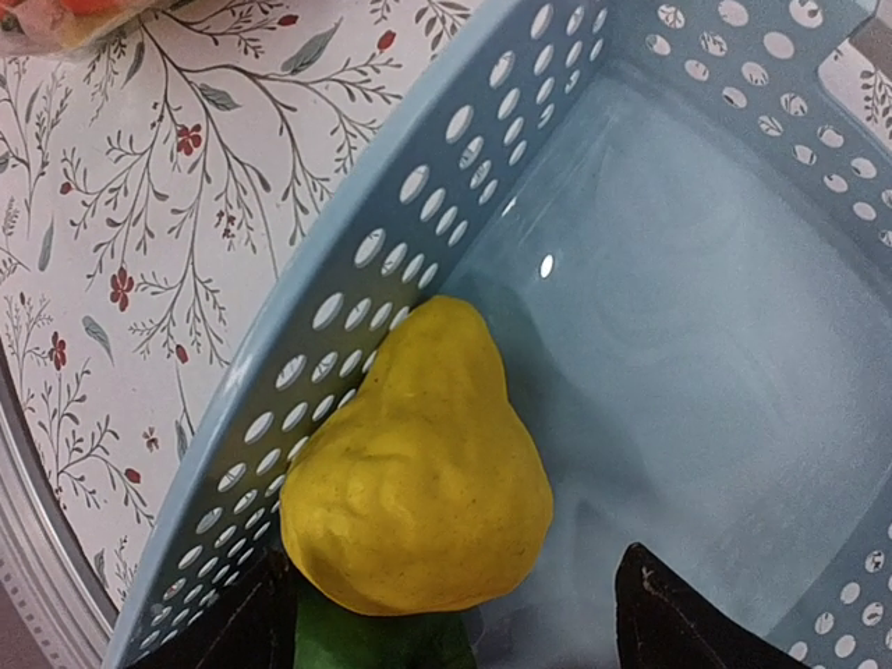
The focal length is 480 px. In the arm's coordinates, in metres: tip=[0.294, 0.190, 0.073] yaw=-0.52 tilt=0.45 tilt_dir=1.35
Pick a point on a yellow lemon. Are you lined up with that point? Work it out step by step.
Yellow lemon: at (416, 474)
Spot straight below the gripper: (455, 569)
Error right in the image ≈ -0.008 m
Error up in the image ≈ 0.022 m
Image right, in the arm's axes = (cos(yaw), sin(yaw)) = (cos(-0.52), sin(-0.52)) = (0.868, -0.497)
Image up, in the arm's axes = (-sin(yaw), cos(yaw)) = (0.497, 0.868)
Move = error right · image right + error up · image up = -0.008 · (0.868, -0.497) + 0.022 · (0.497, 0.868) = (0.004, 0.023) m
Goal = tip + move = (0.294, 0.190) + (0.004, 0.023) = (0.298, 0.213) m
Distance to move = √(0.004² + 0.023²) = 0.023 m
Lined up (within 0.02 m)? 0.023 ≥ 0.02, so no
